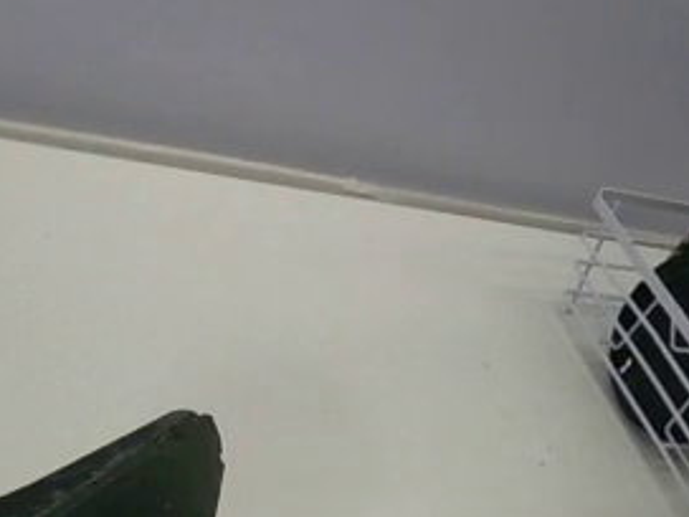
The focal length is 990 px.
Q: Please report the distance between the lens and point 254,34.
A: 77.9 cm
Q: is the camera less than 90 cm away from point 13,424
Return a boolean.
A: True
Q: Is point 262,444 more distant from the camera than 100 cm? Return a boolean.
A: False
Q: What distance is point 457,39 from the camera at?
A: 81.7 cm
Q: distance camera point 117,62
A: 77.2 cm
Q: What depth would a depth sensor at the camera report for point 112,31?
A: 75.6 cm
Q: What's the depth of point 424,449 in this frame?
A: 63.2 cm
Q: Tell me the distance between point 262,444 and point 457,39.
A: 39.1 cm
